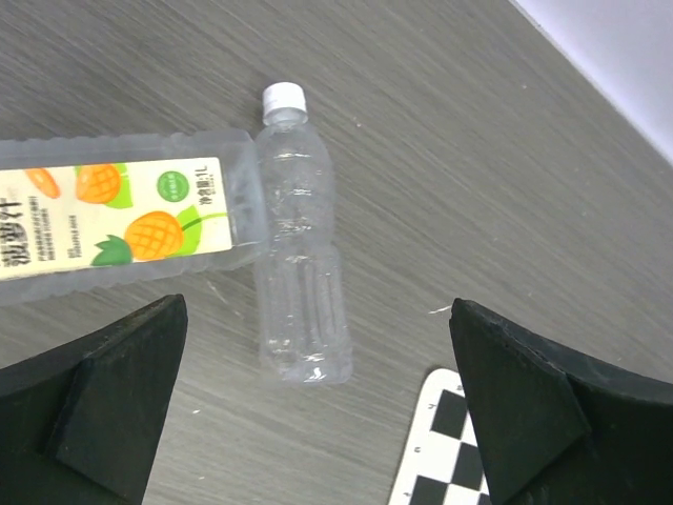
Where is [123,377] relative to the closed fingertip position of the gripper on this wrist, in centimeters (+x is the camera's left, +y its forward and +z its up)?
(4.1, -4.8, -1.0)

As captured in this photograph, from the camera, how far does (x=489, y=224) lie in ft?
1.445

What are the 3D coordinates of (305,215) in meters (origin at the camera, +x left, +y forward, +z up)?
(0.020, 0.289, 0.024)

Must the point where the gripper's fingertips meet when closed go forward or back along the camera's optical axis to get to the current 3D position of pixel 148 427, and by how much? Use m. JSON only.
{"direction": "back", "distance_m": 0.033}

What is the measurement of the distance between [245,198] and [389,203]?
0.169m

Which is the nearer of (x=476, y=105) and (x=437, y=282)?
(x=437, y=282)

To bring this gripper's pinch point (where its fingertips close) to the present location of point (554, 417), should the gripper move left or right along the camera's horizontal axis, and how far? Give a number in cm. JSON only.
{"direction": "right", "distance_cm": 4.8}

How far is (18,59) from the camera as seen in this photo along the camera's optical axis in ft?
0.914

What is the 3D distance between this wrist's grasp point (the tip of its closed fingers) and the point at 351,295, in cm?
22.2

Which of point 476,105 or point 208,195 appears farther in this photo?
point 476,105

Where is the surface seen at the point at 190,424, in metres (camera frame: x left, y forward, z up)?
(0.100, 0.308, -0.118)

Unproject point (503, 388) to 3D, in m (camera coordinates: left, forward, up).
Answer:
(-0.039, 0.108, -0.032)

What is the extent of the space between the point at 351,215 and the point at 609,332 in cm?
34.0

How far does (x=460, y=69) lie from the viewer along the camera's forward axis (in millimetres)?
439

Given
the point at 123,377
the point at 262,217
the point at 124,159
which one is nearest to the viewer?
the point at 123,377

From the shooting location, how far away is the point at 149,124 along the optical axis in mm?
311

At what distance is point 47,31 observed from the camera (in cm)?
28.7

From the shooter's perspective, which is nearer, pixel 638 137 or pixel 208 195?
pixel 208 195

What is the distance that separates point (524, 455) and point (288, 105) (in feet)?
0.902

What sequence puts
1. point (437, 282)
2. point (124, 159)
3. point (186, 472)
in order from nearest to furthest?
1. point (124, 159)
2. point (186, 472)
3. point (437, 282)

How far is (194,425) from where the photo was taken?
0.309 metres

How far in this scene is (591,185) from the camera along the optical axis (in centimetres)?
51.2

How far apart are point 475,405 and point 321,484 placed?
10.34 inches

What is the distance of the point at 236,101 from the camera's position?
1.112ft

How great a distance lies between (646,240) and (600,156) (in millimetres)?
120

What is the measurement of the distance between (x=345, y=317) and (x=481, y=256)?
19.7 centimetres

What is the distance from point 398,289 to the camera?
389mm
